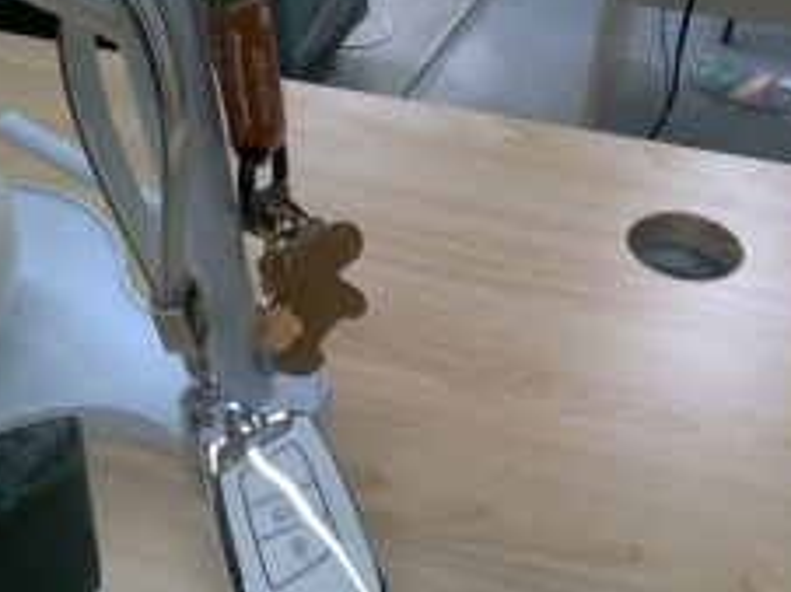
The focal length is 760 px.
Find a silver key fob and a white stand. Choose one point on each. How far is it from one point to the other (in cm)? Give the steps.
Silver key fob: at (299, 562), depth ≈ 20.7 cm
White stand: at (75, 362), depth ≈ 27.0 cm
Difference across the image ≈ 10.5 cm
Depth difference = 27.0 − 20.7 = 6.3 cm
Total distance = √(difference across the image² + depth difference²) = √(10.5² + 6.3²) = 12.2 cm
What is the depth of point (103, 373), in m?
0.266
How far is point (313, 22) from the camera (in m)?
1.694
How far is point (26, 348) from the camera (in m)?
0.274
